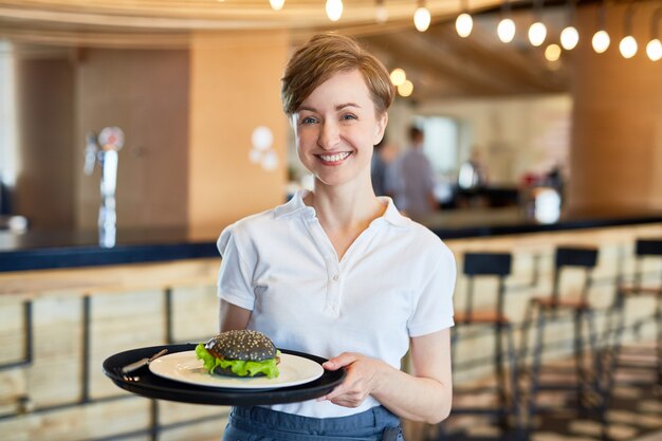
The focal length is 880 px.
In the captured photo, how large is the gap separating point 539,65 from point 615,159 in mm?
10326

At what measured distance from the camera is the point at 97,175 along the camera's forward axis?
7469 millimetres

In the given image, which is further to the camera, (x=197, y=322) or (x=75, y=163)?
(x=75, y=163)

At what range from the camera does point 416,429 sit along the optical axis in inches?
192

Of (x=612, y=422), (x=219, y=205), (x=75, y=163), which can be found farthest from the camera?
(x=75, y=163)

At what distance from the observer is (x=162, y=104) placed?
660cm

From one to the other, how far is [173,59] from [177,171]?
0.83 meters

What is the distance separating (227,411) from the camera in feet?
14.3

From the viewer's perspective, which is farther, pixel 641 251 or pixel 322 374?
pixel 641 251

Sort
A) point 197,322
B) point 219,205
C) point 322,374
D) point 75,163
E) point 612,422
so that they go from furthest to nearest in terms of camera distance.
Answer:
point 75,163 > point 219,205 > point 612,422 > point 197,322 > point 322,374

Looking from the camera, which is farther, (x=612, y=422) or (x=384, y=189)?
(x=384, y=189)

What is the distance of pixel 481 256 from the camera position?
4.67 metres

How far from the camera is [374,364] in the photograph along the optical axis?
143 centimetres

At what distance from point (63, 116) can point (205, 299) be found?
557 cm

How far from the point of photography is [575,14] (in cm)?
911

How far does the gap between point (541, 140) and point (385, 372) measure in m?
21.6

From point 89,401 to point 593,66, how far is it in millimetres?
6690

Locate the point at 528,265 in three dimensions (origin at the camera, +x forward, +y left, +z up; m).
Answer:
(6.49, -1.45, -0.33)

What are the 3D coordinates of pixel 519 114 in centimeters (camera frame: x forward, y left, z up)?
(2256, -482, 270)

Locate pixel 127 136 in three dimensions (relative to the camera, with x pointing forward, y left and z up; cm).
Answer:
(688, 158, 65)

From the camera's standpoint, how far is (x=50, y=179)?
937 cm

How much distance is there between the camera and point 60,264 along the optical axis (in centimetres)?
362

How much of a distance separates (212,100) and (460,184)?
11897mm
